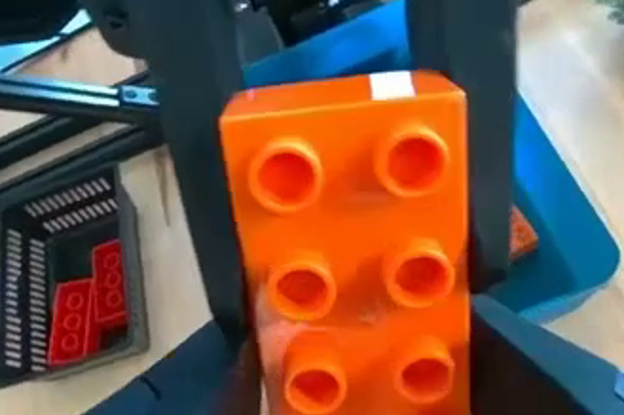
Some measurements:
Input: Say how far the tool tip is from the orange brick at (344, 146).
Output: It measures 0.04 meters.
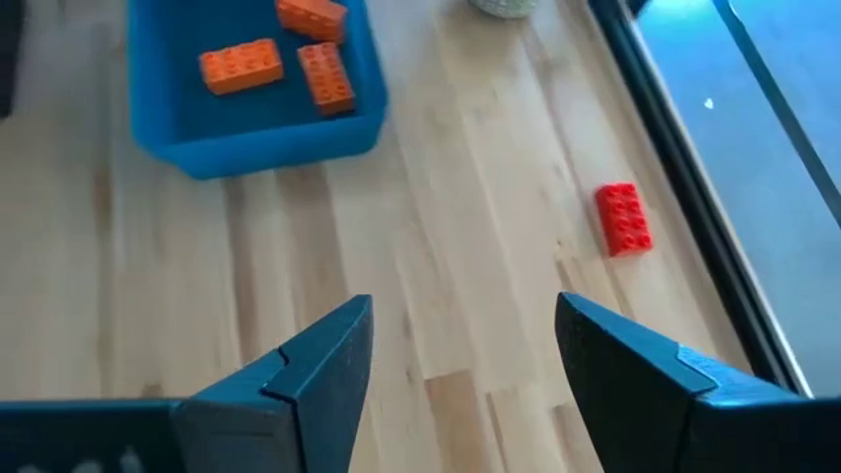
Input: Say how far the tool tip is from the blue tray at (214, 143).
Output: It measures 0.28 meters.
